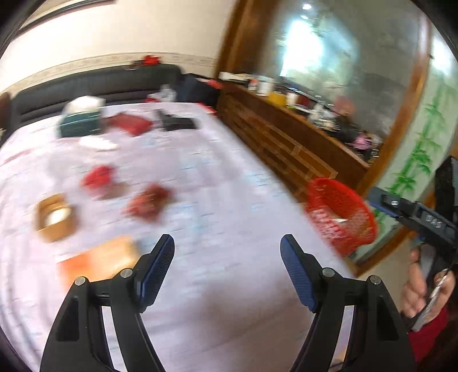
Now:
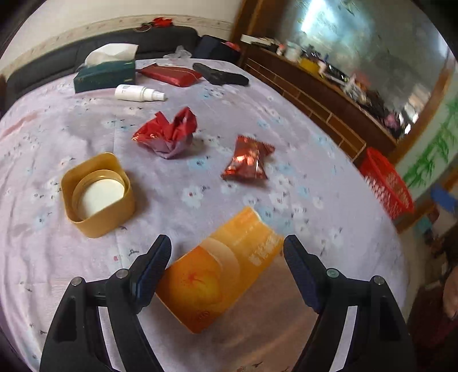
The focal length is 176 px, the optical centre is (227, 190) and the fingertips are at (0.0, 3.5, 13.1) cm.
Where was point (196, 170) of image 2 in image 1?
[113, 208]
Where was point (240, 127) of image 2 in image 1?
[163, 172]
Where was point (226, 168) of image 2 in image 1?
[128, 207]
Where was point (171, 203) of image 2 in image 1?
[89, 229]
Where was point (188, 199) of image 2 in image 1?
[100, 228]
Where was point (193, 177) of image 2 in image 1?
[109, 213]
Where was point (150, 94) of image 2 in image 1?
[106, 144]
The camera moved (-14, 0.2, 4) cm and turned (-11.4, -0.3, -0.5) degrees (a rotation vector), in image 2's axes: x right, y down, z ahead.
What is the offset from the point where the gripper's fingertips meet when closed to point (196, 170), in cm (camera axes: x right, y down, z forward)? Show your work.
Match in image 1: (113, 208)
Lens distortion: too large to triangulate
Depth by eye ~ 19.1 cm
Right of the camera = (x - centre x) * depth / focal length = (196 - 227) * 19.1 / 176 = -3.4 cm
Down from the camera = (y - centre y) * depth / focal length = (170 - 190) * 19.1 / 176 = -2.2 cm
Offset = (right, down, depth) - fingertips = (-3.4, -2.2, 19.1) - (0.0, 3.5, 13.1) = (-3.4, -5.7, 6.0) cm
Between the fingers? no
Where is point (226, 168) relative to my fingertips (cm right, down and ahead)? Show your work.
Match in image 1: (128, 207)
Lens distortion: too large to triangulate
Depth by eye ~ 18.7 cm
Right of the camera = (x - centre x) * depth / focal length = (226 - 227) * 18.7 / 176 = -0.1 cm
Down from the camera = (y - centre y) * depth / focal length = (168 - 190) * 18.7 / 176 = -2.3 cm
Offset = (right, down, depth) - fingertips = (-0.1, -2.3, 18.7) - (0.0, 3.5, 13.1) = (-0.1, -5.8, 5.6) cm
Between the fingers? no
